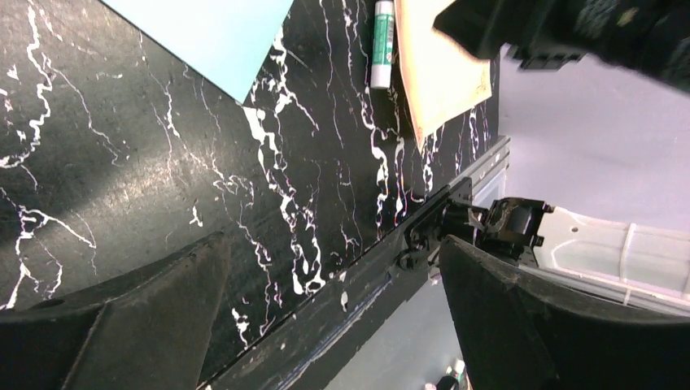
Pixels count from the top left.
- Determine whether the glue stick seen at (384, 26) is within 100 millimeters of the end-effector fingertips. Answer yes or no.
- no
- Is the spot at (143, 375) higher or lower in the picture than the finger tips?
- lower
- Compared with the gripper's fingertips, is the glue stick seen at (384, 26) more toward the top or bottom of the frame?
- top
